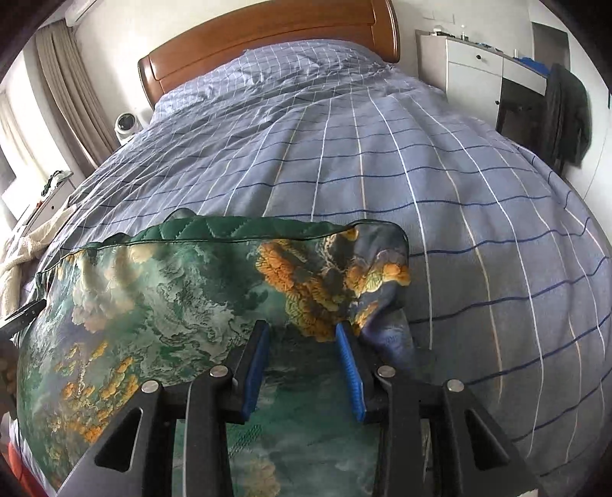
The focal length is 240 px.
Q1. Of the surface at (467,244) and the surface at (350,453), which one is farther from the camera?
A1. surface at (467,244)

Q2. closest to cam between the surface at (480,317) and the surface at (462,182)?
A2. surface at (480,317)

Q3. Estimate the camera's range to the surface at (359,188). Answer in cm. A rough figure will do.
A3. 22

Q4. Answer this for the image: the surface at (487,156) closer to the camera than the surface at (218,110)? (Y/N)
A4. Y

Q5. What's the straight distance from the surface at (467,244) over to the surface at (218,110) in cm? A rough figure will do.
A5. 83

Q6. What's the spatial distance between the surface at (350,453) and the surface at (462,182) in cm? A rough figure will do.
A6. 25

